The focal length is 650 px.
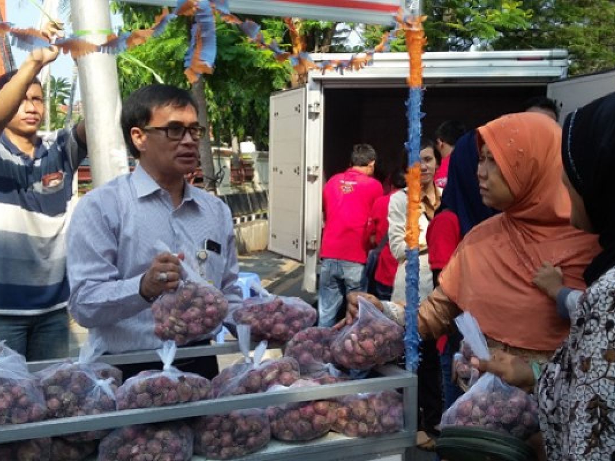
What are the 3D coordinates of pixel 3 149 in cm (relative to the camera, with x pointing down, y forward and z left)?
(-36, 289, 135)

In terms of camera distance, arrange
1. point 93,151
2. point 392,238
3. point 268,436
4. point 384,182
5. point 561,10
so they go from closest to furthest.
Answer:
point 268,436, point 93,151, point 392,238, point 384,182, point 561,10

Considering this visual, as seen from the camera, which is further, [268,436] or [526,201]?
[526,201]

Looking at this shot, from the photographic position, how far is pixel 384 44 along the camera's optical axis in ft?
7.27

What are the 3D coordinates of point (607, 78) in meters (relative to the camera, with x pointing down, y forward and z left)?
(-1.28, 5.58, -2.53)

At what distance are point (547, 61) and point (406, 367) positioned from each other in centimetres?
565

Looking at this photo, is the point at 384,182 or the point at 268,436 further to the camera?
the point at 384,182

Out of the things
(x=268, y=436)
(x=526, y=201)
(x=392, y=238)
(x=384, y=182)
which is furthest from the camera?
(x=384, y=182)

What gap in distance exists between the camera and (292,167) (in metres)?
7.39

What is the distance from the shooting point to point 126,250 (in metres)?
2.11

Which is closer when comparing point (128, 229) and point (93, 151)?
point (128, 229)

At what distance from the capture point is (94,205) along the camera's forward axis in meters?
2.09

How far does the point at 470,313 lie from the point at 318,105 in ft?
16.4

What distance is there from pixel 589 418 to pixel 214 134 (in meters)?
21.2

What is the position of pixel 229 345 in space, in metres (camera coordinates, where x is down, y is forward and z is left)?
(0.40, 2.26, 0.27)

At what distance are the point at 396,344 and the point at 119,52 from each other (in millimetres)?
1230

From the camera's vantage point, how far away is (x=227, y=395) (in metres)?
1.82

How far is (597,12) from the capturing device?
54.1 ft

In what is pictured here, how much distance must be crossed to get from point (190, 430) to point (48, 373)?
0.41m

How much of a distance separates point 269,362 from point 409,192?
671 millimetres

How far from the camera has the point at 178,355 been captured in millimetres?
2150

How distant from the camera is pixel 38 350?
303 centimetres

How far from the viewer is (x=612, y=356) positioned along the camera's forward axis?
1.30 m
